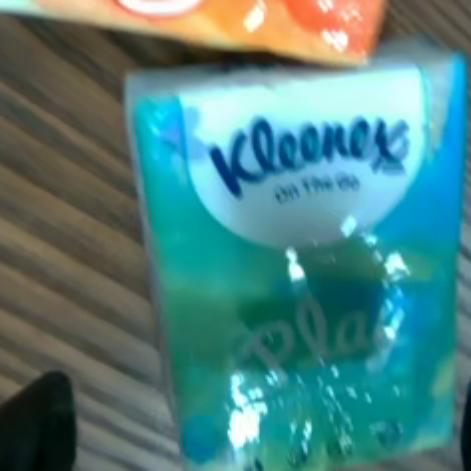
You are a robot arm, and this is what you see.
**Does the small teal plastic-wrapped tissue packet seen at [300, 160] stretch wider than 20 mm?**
Yes

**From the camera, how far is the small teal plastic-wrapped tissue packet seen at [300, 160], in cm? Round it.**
9 cm

